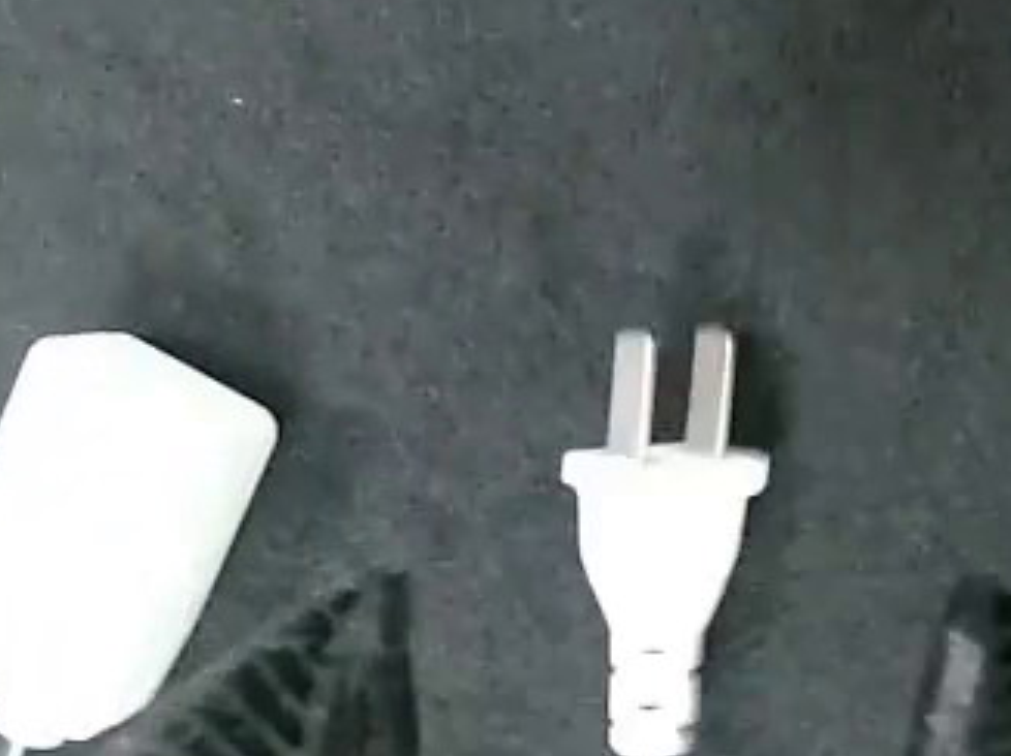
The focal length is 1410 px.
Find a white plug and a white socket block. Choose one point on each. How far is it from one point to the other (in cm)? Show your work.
White plug: pixel (659, 506), depth ~ 16.8 cm
White socket block: pixel (122, 469), depth ~ 17.8 cm
Offset across the image ~ 6.7 cm
Depth offset = 17.8 - 16.8 = 1.0 cm
Straight-line distance = sqrt(offset across the image**2 + depth offset**2) = sqrt(6.7**2 + 1.0**2) = 6.8 cm
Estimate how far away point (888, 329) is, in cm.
17.2
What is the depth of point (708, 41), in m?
0.172
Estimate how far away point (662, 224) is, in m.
0.176
